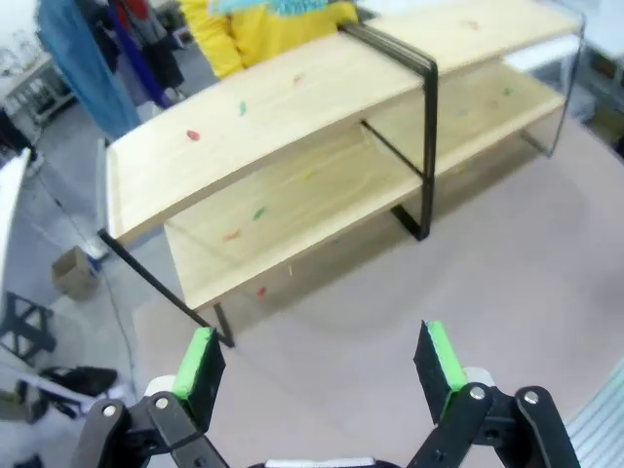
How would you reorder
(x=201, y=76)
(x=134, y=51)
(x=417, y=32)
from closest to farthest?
(x=417, y=32) < (x=134, y=51) < (x=201, y=76)

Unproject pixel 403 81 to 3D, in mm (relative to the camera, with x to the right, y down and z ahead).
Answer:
(107, -186, 379)

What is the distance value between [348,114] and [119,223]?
277 mm

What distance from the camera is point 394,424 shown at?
1.588 ft

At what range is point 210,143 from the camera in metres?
0.384

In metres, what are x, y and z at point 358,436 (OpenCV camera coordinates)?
(0.072, 0.304, 0.485)

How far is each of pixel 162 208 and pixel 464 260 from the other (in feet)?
1.681

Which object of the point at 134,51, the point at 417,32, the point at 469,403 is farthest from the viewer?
the point at 134,51

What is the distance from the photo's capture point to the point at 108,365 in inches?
63.96

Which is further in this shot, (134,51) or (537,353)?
(134,51)

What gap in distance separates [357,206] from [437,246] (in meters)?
0.213

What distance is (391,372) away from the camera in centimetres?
53.1

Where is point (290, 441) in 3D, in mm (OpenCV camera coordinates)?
(-35, 320, 499)

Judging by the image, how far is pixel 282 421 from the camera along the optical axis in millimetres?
518

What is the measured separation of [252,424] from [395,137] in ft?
1.779

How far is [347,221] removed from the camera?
1.663ft

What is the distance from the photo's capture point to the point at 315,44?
0.471 m

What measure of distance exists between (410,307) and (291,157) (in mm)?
333

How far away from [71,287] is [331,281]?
2.050 m

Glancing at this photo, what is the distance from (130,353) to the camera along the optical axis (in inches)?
64.77

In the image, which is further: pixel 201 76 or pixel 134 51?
pixel 201 76

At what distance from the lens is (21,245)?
238.7cm
